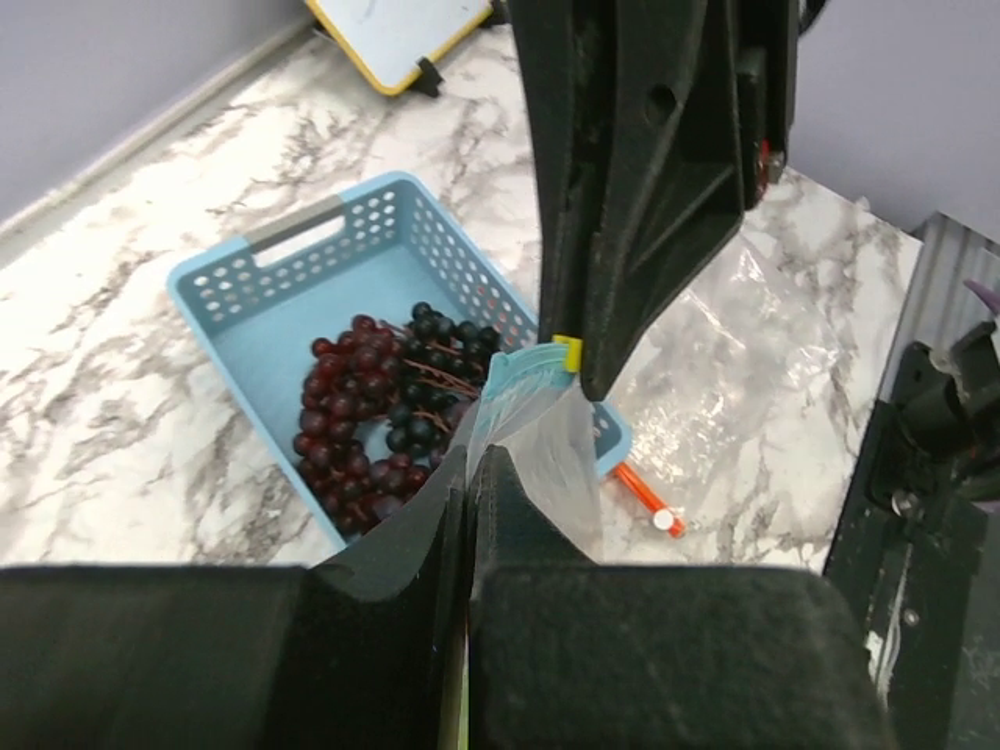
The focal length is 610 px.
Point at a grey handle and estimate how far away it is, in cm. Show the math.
Pixel: (328, 210)
Opposite edges: (251, 242), (343, 203)
Size in the image = sqrt((343 - 251)^2 + (242 - 203)^2) = 100 px
True size ≈ 7.6 cm
Distance = focal length * true size / size in the image = 610 * 7.6 / 100 = 46.4 cm
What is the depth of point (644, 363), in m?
0.566
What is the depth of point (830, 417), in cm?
58.1
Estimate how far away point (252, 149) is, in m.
0.591
